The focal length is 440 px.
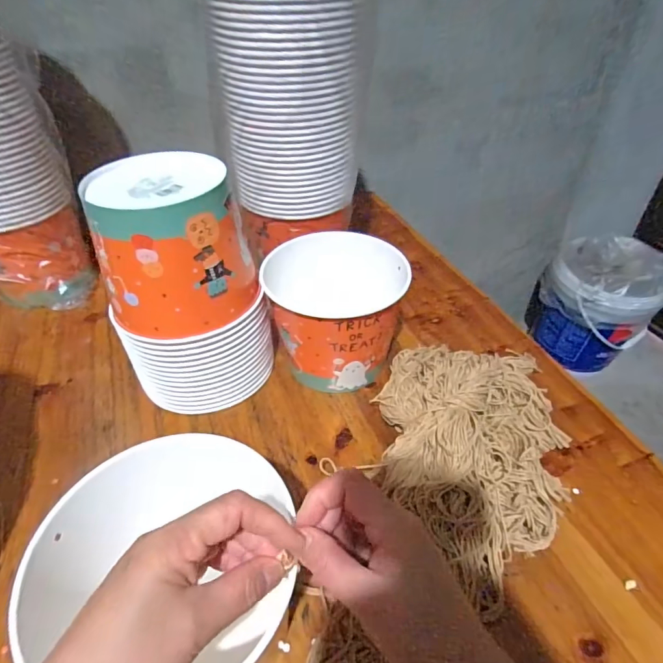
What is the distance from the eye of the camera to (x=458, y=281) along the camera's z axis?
699 mm

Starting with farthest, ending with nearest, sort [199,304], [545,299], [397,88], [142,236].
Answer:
[545,299] > [397,88] > [199,304] > [142,236]

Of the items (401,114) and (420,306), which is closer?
(420,306)

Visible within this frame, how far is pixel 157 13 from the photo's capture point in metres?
0.674

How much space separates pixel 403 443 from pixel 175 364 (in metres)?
0.256

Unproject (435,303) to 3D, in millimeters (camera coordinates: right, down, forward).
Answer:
(155, -41, 653)

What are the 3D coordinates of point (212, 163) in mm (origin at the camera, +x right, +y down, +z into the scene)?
(-117, -166, 429)

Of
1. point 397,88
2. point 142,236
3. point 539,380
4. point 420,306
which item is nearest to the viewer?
point 142,236

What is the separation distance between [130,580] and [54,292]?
560mm

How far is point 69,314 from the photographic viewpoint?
2.100ft

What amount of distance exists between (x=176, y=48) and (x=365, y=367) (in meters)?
0.612

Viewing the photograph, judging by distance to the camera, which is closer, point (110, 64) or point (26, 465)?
point (26, 465)

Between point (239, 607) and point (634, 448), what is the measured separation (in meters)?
0.438

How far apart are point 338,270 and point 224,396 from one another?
0.648 ft

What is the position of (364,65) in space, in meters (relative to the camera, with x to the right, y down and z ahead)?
(0.069, -0.548, 0.899)

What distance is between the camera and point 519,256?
4.548 feet

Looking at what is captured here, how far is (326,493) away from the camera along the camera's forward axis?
0.847ft

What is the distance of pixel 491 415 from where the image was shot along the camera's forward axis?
0.457m

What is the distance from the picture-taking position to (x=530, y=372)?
53.0 cm

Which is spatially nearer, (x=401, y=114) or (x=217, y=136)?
(x=217, y=136)

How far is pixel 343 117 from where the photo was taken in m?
0.534

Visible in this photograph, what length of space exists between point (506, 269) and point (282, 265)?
1.105 m

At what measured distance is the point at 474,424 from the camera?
0.423 m
